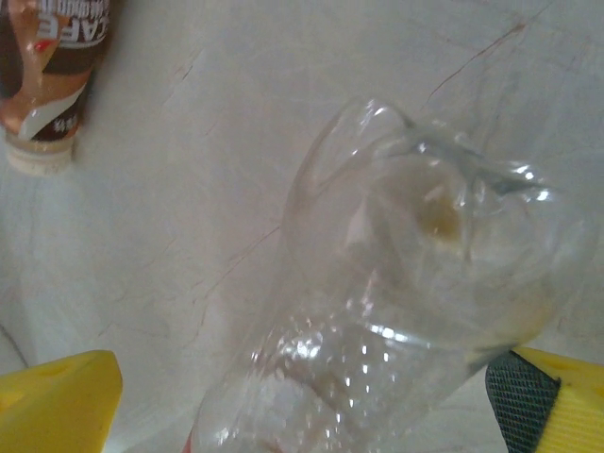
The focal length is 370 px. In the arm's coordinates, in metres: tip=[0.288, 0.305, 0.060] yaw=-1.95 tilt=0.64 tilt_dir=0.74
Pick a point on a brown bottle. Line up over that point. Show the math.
Brown bottle: pixel (51, 38)
Spot straight below the gripper: (373, 308)
Gap right in the picture ≈ -0.134 m
Gap up in the picture ≈ 0.103 m
Picture right, in the arm's axes = (cos(yaw), sin(yaw)) = (cos(-1.95), sin(-1.95)) = (-0.370, -0.929)
Picture up, in the arm's axes = (-sin(yaw), cos(yaw)) = (0.929, -0.370)
Move = gap right × picture right + gap up × picture up = -0.134 × (-0.370, -0.929) + 0.103 × (0.929, -0.370) = (0.145, 0.086) m
Goal = tip + move = (0.288, 0.305) + (0.145, 0.086) = (0.433, 0.391) m
Length of the move = √(0.145² + 0.086²) = 0.169 m
Lined up before the move (within 0.02 m)? 0.169 ≥ 0.02, so no
